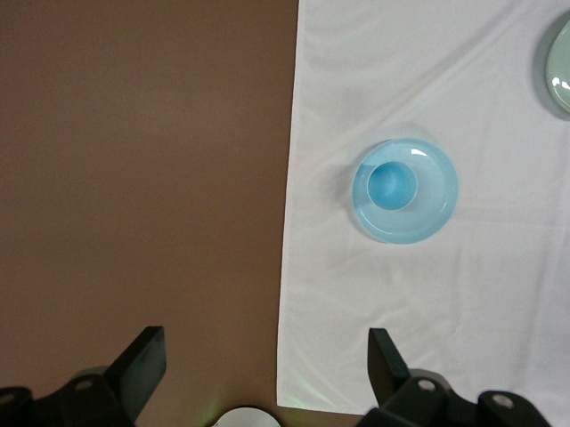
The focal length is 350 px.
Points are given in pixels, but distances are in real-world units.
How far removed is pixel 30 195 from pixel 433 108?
72.7 cm

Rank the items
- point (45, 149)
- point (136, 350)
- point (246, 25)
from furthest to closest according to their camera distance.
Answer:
1. point (45, 149)
2. point (246, 25)
3. point (136, 350)

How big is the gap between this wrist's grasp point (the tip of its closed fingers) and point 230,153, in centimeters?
47.9

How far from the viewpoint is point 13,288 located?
653 millimetres

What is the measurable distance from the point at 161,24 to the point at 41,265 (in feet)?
1.604

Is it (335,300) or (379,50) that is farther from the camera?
(335,300)

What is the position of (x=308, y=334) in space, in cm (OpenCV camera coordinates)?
(4.0, 22.5, 66.3)

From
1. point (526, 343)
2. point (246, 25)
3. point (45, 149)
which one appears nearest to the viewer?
point (246, 25)

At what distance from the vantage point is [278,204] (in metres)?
0.616

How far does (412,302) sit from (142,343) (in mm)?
600

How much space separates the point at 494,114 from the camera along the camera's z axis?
0.581 meters

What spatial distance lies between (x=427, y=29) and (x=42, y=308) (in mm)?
856

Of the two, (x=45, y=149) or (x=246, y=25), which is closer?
(x=246, y=25)

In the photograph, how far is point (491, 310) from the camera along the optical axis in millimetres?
644

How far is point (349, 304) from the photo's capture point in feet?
2.130

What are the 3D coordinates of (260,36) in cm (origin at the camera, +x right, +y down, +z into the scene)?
(-4.5, -29.7, 56.5)

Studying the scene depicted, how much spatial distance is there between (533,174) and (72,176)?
0.815 metres

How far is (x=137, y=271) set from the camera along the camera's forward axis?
64.3 centimetres

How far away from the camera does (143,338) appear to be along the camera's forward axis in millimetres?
137

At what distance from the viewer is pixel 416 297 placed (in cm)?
64.3

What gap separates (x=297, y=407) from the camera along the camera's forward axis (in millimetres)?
695

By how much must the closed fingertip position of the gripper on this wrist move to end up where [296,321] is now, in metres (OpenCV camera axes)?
(0.026, 0.137, 0.494)

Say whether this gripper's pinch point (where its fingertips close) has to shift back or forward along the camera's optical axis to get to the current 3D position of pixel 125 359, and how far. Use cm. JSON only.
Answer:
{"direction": "back", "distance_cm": 4.3}

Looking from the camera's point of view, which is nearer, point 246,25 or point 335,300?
point 246,25

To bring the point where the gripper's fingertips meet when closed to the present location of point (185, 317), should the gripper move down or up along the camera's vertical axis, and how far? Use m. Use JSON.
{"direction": "down", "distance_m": 0.129}

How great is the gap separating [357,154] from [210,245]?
0.309 m

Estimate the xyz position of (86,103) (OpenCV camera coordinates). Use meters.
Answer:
(-0.346, -0.196, 0.589)
